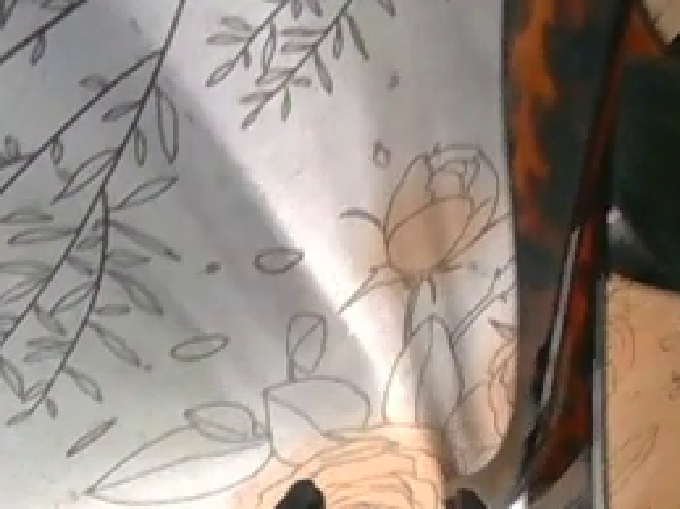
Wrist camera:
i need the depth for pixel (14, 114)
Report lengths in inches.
4.8 in
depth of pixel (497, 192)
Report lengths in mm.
151 mm
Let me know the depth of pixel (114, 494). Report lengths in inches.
6.1 in
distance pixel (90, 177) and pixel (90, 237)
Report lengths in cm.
0.8 cm
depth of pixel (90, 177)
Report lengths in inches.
5.1 in
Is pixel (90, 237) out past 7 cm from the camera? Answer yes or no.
yes
